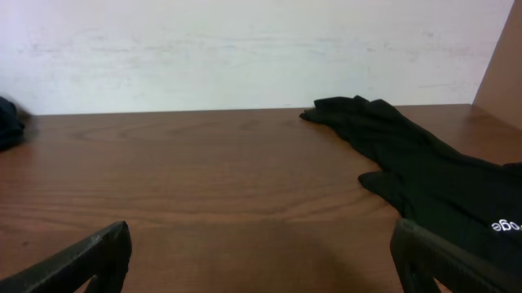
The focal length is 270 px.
The separation between the fingertips and the small white logo at 502,226 measures 0.356 metres.
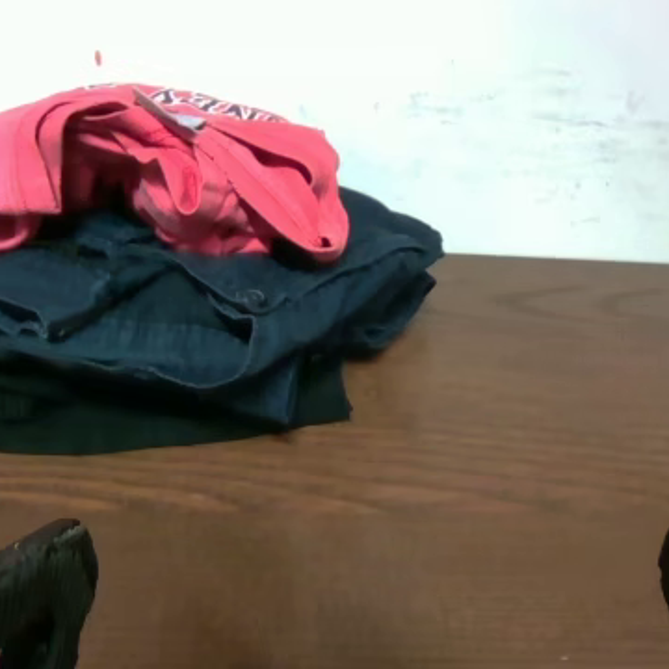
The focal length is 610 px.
The separation between the fingertips and the navy garment at 93,300 measures 0.250 metres.
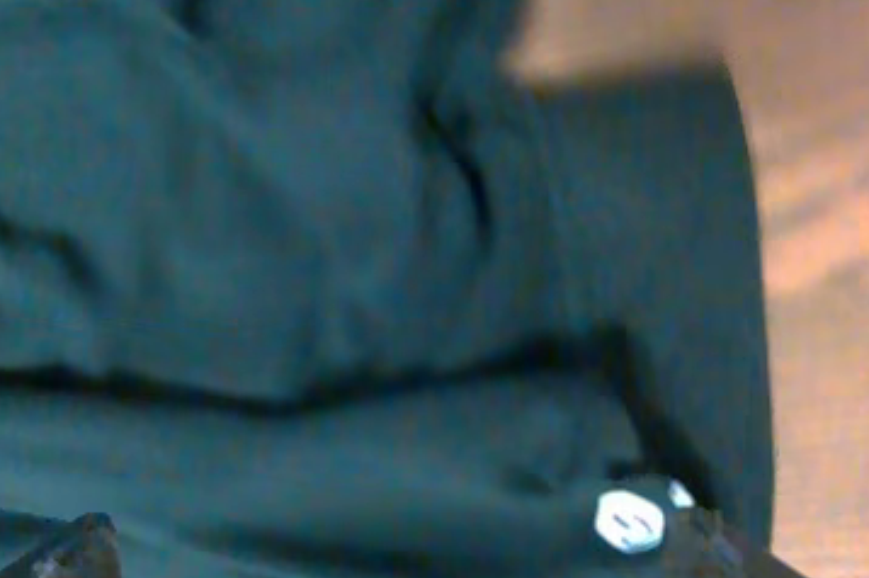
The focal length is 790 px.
The separation between the fingertips and the button at 627,523 measures 0.186 metres.
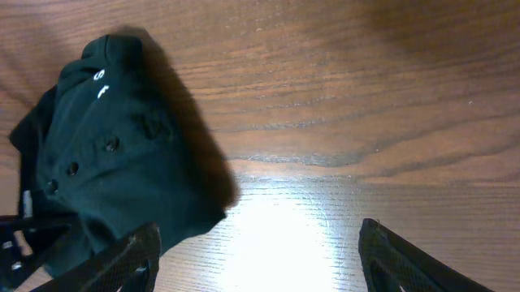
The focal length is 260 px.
The separation between the fingertips and the button at 75,166 measures 0.226 metres.
